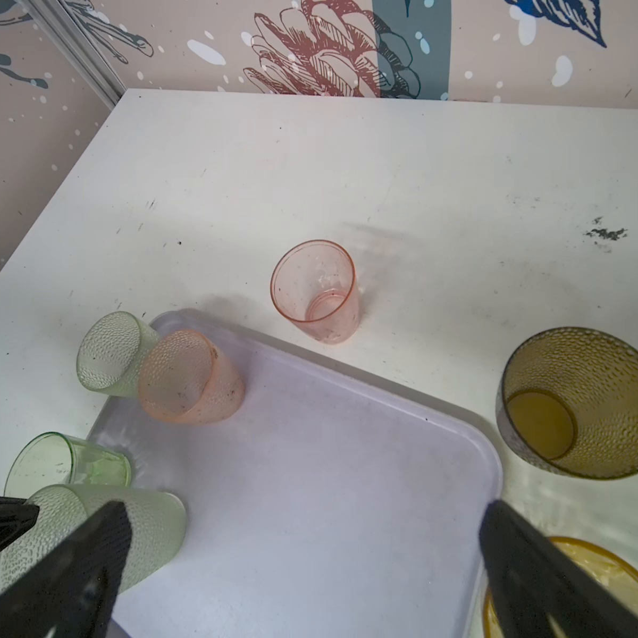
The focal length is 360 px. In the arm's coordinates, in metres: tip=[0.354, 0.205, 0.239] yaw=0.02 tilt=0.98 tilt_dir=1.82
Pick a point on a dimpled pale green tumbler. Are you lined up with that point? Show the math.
Dimpled pale green tumbler: at (156, 512)
Spot straight below the gripper: (392, 512)
Offset right in the picture ≈ -0.186 m
Offset up in the picture ≈ 0.001 m
Picture right, in the arm's axes = (cos(yaw), sin(yaw)) = (cos(0.02), sin(0.02)) = (1.000, 0.020)
Picture up, in the arm's axes = (-sin(yaw), cos(yaw)) = (-0.020, 1.000)
Move = offset right × picture right + offset up × picture up = -0.186 × (1.000, 0.020) + 0.001 × (-0.020, 1.000) = (-0.186, -0.003) m
Target = tip + move = (0.354, 0.205) + (-0.186, -0.003) = (0.168, 0.202) m
Distance to move = √((-0.186)² + (-0.003)²) = 0.186 m
Lined up (within 0.02 m)? 0.186 ≥ 0.02, so no
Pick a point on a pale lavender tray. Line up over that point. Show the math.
Pale lavender tray: at (336, 490)
Spot straight below the gripper: (392, 512)
Offset right in the picture ≈ -0.044 m
Offset up in the picture ≈ 0.016 m
Picture right, in the arm's axes = (cos(yaw), sin(yaw)) = (cos(0.02), sin(0.02)) = (1.000, 0.020)
Picture up, in the arm's axes = (-sin(yaw), cos(yaw)) = (-0.020, 1.000)
Move = offset right × picture right + offset up × picture up = -0.044 × (1.000, 0.020) + 0.016 × (-0.020, 1.000) = (-0.044, 0.015) m
Target = tip + move = (0.354, 0.205) + (-0.044, 0.015) = (0.310, 0.220) m
Distance to move = √((-0.044)² + 0.015²) = 0.046 m
Lined up to begin with (within 0.02 m)? 0.046 ≥ 0.02, so no
